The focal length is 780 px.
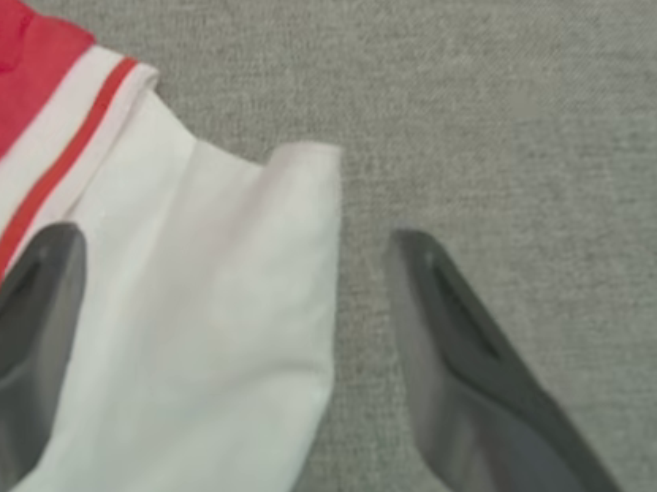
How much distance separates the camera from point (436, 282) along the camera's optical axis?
0.099m

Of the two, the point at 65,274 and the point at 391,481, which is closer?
the point at 65,274

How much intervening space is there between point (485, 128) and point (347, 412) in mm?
72

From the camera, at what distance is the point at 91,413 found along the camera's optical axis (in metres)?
0.127

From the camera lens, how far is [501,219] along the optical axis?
0.172m

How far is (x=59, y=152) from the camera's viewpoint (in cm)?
14.7

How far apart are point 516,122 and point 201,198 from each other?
0.077 meters

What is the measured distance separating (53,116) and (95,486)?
0.073 metres

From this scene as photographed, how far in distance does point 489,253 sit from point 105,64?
0.090 meters

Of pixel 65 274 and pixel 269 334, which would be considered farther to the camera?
pixel 269 334

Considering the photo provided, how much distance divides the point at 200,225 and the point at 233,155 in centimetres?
1.8

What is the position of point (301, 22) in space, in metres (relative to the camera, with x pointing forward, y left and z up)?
(0.183, 0.006, 0.053)

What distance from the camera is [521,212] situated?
173 millimetres

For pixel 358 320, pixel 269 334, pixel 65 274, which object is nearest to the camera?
pixel 65 274

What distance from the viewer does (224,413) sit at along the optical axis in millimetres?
129

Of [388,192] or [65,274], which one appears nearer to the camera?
[65,274]

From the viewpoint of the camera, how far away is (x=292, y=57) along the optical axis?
17.9cm

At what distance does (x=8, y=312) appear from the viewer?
3.38 inches

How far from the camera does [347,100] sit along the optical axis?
0.579ft

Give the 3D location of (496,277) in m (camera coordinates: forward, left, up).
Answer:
(0.167, -0.033, -0.006)

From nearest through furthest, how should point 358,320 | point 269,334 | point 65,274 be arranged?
point 65,274
point 269,334
point 358,320

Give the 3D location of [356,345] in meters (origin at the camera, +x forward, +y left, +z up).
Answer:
(0.157, -0.005, -0.019)
